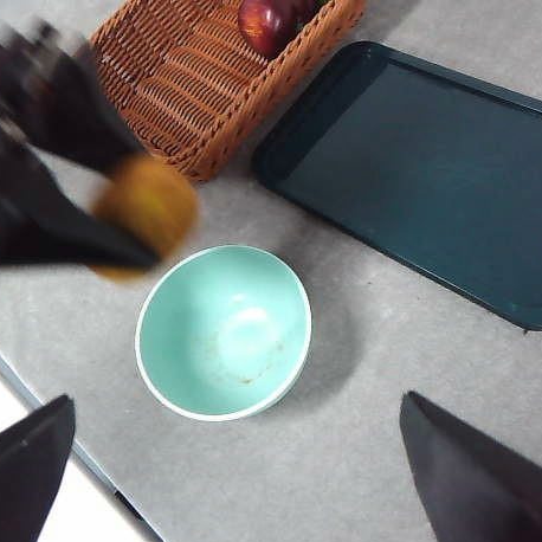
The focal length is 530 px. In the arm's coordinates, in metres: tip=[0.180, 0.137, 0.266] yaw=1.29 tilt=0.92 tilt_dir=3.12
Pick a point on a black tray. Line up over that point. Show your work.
Black tray: pixel (463, 176)
Spot straight below the gripper: (362, 517)
Error right in the picture: about 0.099 m
Error up in the picture: about 0.230 m
Picture right, in the arm's axes = (cos(yaw), sin(yaw)) = (cos(1.29), sin(1.29)) = (0.277, 0.961)
Picture up, in the arm's axes = (-sin(yaw), cos(yaw)) = (-0.961, 0.277)
Move = error right * picture right + error up * picture up = 0.099 * (0.277, 0.961) + 0.230 * (-0.961, 0.277) = (-0.194, 0.159) m
Goal = tip + move = (0.180, 0.137) + (-0.194, 0.159) = (-0.014, 0.296) m
Distance to move = sqrt((-0.194)^2 + 0.159^2) = 0.251 m
Lined up before moving (within 0.02 m)? 0.251 >= 0.02, so no
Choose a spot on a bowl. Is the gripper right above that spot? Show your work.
Bowl: pixel (224, 328)
Spot straight below the gripper: (362, 517)
Error right in the picture: about -0.088 m
Error up in the picture: about 0.133 m
Picture right, in the arm's axes = (cos(yaw), sin(yaw)) = (cos(1.29), sin(1.29)) = (0.277, 0.961)
Picture up, in the arm's axes = (-sin(yaw), cos(yaw)) = (-0.961, 0.277)
Move = error right * picture right + error up * picture up = -0.088 * (0.277, 0.961) + 0.133 * (-0.961, 0.277) = (-0.152, -0.048) m
Goal = tip + move = (0.180, 0.137) + (-0.152, -0.048) = (0.028, 0.089) m
Distance to move = sqrt((-0.152)^2 + (-0.048)^2) = 0.159 m
Lined up (within 0.02 m)? 0.159 >= 0.02, so no
